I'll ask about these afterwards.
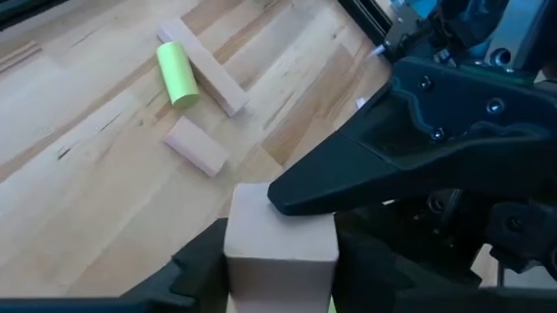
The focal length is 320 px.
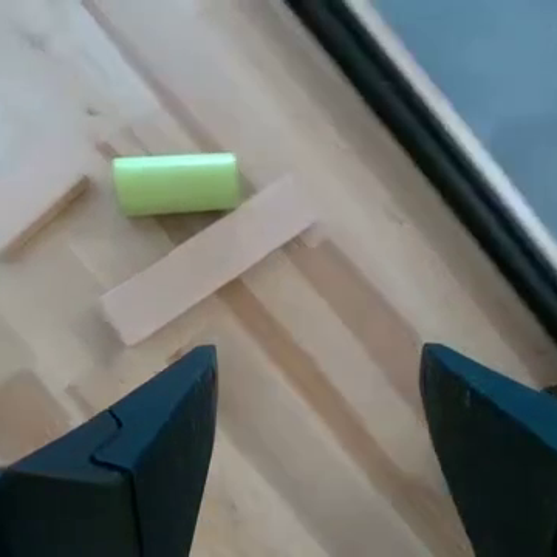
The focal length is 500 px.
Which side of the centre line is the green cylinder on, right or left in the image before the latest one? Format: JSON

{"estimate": "left"}

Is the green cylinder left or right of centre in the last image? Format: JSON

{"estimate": "left"}

